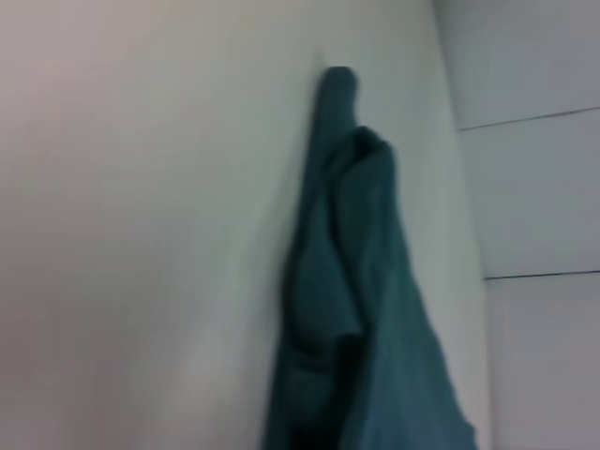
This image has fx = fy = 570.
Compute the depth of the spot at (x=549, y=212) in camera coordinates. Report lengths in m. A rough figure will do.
1.06
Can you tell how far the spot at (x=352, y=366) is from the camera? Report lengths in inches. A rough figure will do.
9
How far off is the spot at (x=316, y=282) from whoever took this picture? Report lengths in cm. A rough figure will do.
23
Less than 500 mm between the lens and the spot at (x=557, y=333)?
No.
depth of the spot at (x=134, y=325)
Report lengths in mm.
142
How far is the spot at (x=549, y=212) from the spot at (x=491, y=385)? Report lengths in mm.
334
